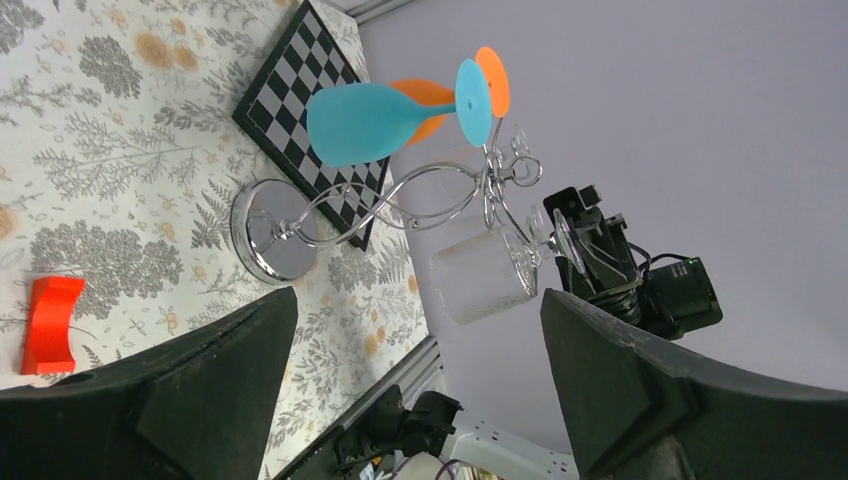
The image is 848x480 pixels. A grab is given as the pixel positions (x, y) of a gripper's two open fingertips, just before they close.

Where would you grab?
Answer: [[8, 327], [79, 326]]

